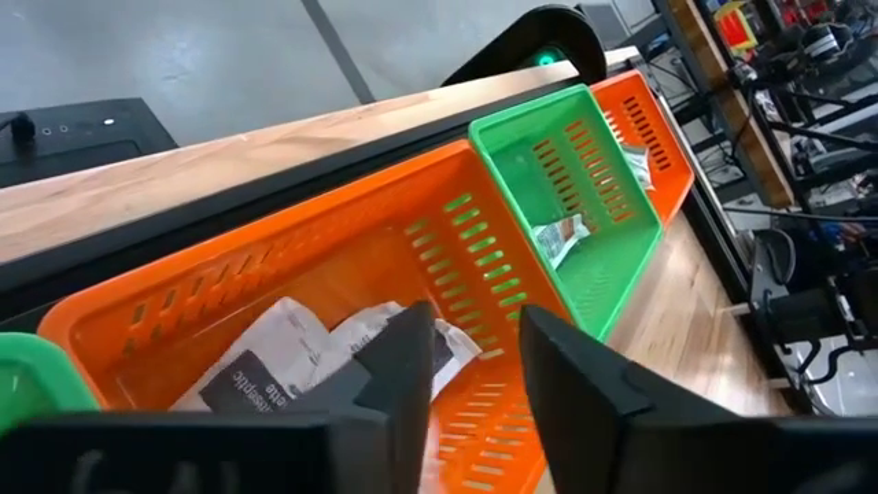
Across and up/down, how far is the green basket at (546, 146) from where the TCP is pointing in millimetres? Digits only. Count right and down as positive. Answer: [63, -18]
Does aligning the hand with the white packet at (556, 235) involve moving right? Return a boolean. Answer: true
How far forward is the green basket at (546, 146), measured from the fingertips along where the gripper points in millimetres? Digits only. Answer: 222
